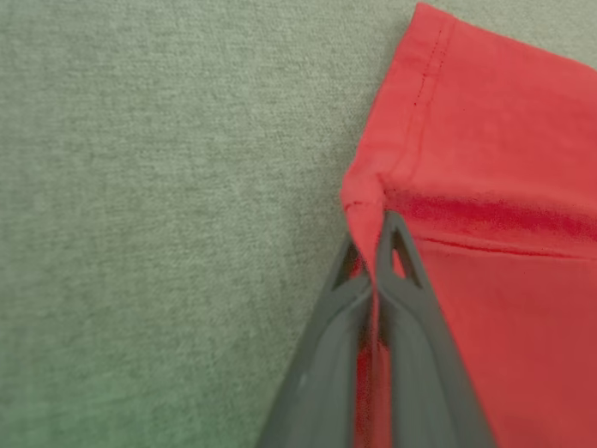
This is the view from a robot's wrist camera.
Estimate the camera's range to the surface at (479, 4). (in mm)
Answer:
Estimated at 195 millimeters.
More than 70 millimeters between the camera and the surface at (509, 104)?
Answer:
yes
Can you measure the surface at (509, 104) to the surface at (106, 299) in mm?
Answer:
I get 156 millimeters.
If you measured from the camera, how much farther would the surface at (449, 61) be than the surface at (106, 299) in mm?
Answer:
by 62 millimeters
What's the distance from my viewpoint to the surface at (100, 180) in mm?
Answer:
Looks like 111 millimeters.
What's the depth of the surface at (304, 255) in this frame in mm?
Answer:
That's 115 millimeters.
